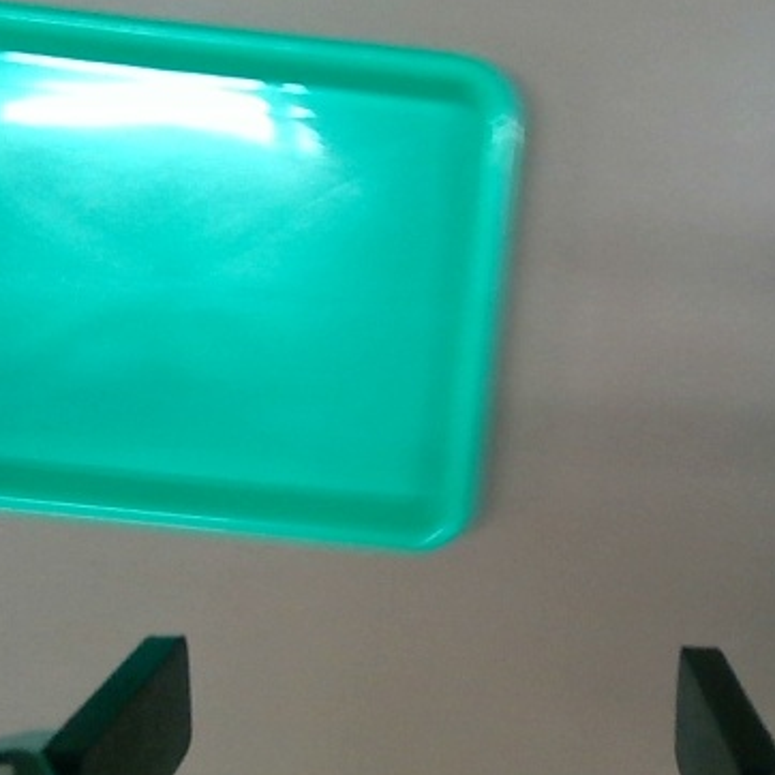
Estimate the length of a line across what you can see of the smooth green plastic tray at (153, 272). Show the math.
Real size ≈ 24.8 cm
Edges: (110, 517), (167, 24)
Size in pixels = sqrt((167 - 110)^2 + (517 - 24)^2) = 496 px
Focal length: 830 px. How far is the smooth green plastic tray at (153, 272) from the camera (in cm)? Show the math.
Distance from the camera = focal length * real size / size in pixels = 830 * 24.8 / 496 = 41.5 cm
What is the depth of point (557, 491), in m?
0.463
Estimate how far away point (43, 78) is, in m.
0.402
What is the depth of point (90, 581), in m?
0.468
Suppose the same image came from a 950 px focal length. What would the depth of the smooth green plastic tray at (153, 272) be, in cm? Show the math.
Distance from the camera = focal length * real size / size in pixels = 950 * 24.8 / 496 = 47.5 cm
